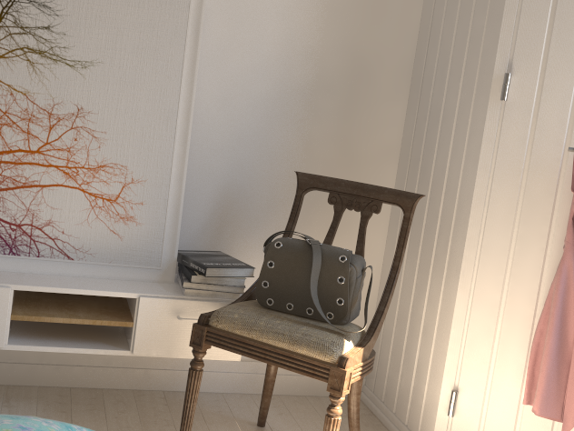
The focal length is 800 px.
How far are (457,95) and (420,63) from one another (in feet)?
1.18

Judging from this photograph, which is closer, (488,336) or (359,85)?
(488,336)

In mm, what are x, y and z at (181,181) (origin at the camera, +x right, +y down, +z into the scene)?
(-369, -120, 2793)

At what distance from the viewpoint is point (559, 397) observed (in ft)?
7.90

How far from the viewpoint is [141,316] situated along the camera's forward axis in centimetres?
261

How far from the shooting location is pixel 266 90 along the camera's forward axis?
9.66 feet

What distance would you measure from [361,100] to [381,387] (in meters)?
1.10

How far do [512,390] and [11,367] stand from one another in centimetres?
171

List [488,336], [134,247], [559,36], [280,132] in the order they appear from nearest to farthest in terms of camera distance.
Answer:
[559,36]
[488,336]
[134,247]
[280,132]

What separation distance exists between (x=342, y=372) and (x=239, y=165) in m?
1.02

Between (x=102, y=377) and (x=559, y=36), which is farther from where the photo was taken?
(x=102, y=377)

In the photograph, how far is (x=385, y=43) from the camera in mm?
3038

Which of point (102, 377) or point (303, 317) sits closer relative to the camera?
point (303, 317)

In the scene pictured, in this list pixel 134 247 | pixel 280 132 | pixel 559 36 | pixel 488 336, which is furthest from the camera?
pixel 280 132

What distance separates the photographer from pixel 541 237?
2468 millimetres

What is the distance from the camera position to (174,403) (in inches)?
115

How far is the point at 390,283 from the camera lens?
99.9 inches

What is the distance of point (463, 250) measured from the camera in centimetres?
259

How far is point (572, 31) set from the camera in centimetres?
239

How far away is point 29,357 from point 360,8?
5.75ft

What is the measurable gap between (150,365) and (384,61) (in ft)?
4.74

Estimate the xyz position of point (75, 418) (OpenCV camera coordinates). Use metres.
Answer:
(-0.69, 0.67, 2.66)

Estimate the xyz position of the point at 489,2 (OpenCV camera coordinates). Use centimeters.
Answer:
(66, -69, 258)
